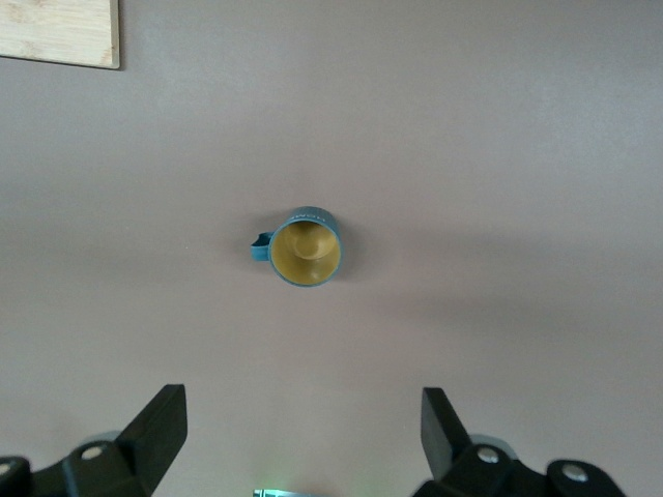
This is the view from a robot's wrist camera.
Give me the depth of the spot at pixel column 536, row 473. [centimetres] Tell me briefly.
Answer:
Roughly 10.5 cm from the viewpoint.
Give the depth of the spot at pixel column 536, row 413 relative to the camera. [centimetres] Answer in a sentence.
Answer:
It's roughly 61.4 cm from the lens.
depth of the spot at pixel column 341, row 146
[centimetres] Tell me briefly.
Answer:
Roughly 50.9 cm.
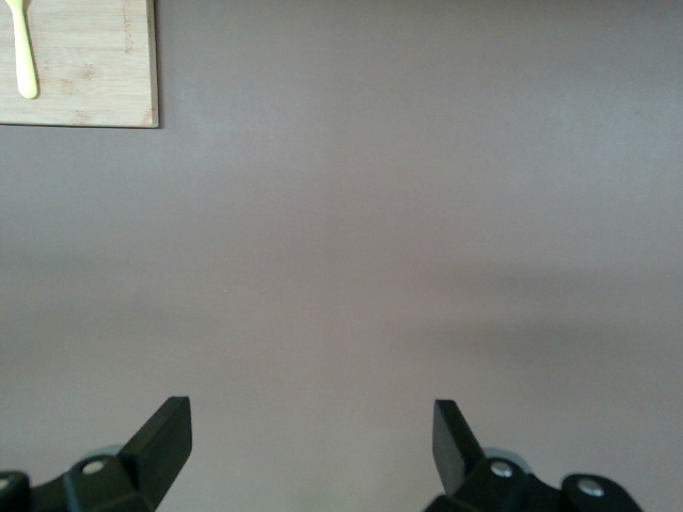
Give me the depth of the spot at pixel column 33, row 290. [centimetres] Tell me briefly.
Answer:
Roughly 59.9 cm from the viewpoint.
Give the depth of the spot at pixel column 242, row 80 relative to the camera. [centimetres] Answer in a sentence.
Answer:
It's roughly 52.6 cm from the lens.
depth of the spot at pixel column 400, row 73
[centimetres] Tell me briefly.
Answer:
Roughly 51.5 cm.
